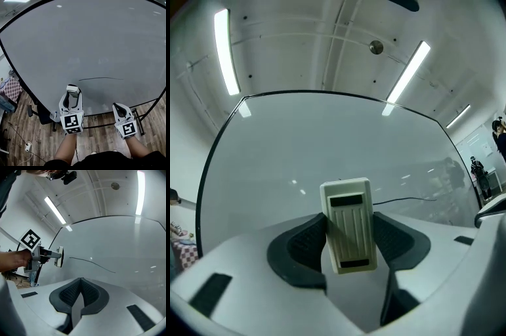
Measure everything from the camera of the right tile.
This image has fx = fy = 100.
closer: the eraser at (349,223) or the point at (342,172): the eraser at (349,223)
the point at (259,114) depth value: 25 cm
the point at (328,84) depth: 162 cm
